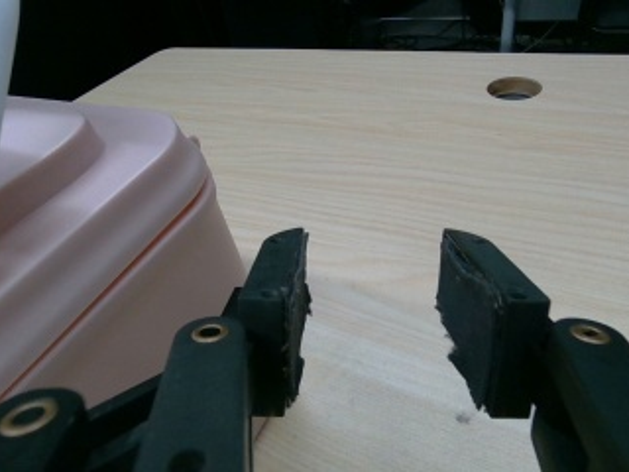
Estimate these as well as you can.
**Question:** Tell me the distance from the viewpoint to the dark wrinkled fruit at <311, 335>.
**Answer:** not in view

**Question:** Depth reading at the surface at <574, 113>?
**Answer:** 35.0 centimeters

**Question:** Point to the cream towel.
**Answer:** cream towel not found

